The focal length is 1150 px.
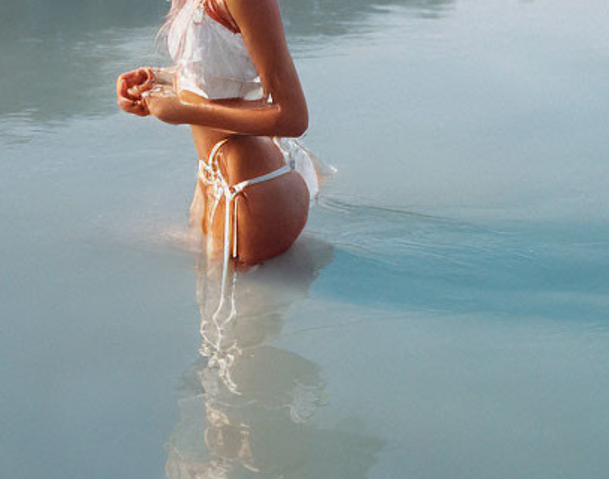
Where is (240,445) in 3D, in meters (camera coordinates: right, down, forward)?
(-0.12, 0.39, 2.18)

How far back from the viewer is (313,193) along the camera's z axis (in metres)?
3.33

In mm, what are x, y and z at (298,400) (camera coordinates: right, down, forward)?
(-13, 333, 2376)

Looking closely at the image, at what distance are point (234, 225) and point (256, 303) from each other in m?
0.25

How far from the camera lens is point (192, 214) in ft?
10.9

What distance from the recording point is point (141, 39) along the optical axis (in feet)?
20.6

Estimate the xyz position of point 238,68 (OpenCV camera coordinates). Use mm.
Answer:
(-164, -421, 2849)

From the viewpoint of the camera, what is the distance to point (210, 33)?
9.28 feet

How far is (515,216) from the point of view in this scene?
357cm

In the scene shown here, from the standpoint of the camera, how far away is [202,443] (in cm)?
218

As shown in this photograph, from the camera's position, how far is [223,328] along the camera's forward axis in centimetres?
272

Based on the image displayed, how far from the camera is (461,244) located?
331cm

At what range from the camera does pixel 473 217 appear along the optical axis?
3548 millimetres
